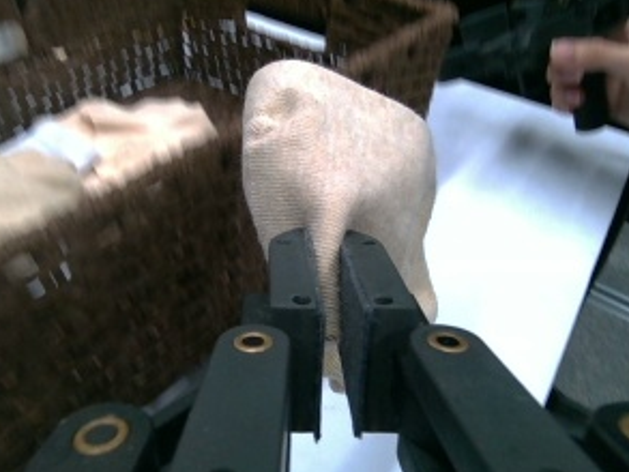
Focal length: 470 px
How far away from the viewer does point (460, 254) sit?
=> 32.6 centimeters
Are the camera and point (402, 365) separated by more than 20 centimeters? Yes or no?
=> no
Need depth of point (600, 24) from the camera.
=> 34.0 centimeters
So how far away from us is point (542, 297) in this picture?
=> 30.3 centimeters
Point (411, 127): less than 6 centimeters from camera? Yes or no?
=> no
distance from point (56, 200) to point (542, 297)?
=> 29.9 centimeters
